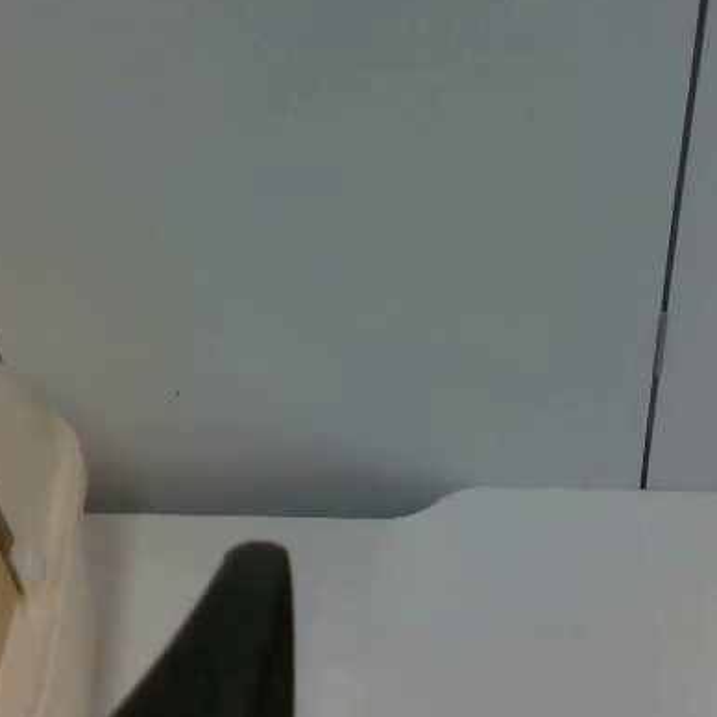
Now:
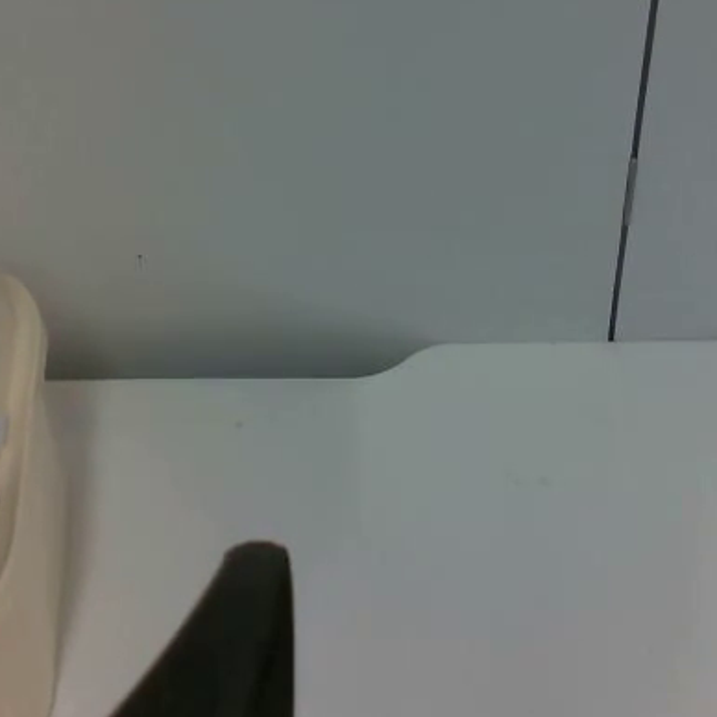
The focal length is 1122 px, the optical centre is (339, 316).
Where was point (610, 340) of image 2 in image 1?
[642, 488]
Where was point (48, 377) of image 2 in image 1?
[87, 511]
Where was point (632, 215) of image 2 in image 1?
[663, 365]
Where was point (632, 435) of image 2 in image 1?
[666, 586]
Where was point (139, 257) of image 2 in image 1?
[177, 393]
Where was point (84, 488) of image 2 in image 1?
[112, 625]
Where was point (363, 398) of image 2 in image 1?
[393, 539]
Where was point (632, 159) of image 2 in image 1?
[663, 311]
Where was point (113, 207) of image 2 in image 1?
[155, 345]
